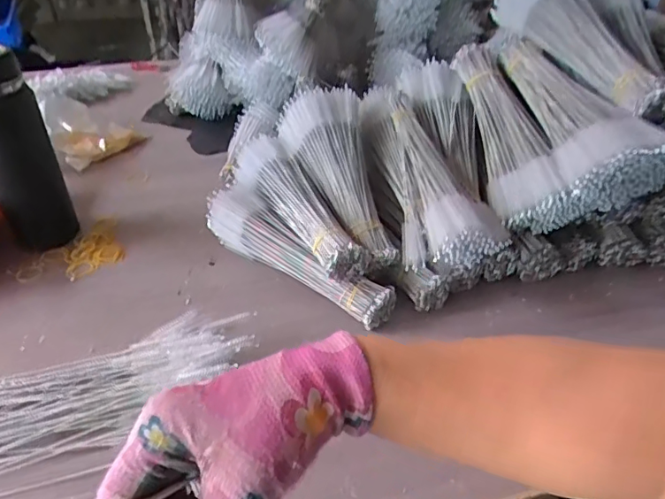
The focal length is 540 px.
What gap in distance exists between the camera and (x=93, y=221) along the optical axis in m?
0.733

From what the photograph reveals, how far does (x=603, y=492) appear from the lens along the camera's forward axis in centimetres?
27.7

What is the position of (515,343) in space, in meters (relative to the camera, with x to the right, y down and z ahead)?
(0.091, 0.047, 0.267)

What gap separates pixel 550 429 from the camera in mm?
268

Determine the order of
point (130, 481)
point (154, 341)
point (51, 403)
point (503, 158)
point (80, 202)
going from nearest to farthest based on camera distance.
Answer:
1. point (130, 481)
2. point (51, 403)
3. point (154, 341)
4. point (503, 158)
5. point (80, 202)

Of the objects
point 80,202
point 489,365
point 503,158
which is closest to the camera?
point 489,365

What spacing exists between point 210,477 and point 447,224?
0.376 metres

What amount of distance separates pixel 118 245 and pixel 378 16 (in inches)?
23.60

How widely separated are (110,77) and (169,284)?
67.8 centimetres

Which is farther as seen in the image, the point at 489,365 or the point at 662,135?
the point at 662,135

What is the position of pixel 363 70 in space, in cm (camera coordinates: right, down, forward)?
(5.3, -31.0, 93.0)

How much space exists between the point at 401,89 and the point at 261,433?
56.3cm

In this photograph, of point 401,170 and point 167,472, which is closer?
point 167,472

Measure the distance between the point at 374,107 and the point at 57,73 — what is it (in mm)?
685

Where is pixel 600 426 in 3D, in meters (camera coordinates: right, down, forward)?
(0.132, 0.087, 0.265)

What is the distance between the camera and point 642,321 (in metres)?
0.582

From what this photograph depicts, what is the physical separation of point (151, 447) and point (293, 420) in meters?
0.063

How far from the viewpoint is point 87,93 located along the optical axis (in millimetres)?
1050

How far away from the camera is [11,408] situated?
1.543ft

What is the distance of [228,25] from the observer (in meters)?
0.871

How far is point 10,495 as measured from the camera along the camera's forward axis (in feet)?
1.365

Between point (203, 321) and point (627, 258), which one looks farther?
point (627, 258)

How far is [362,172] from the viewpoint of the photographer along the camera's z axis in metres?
0.649
